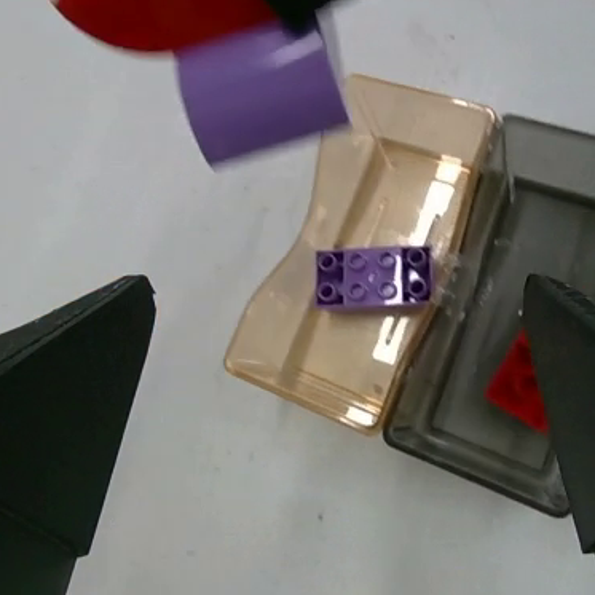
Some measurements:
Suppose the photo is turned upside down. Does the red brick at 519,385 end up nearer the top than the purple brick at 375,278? yes
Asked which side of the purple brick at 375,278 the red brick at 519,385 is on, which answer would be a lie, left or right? left
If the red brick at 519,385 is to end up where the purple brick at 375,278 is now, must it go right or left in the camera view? left
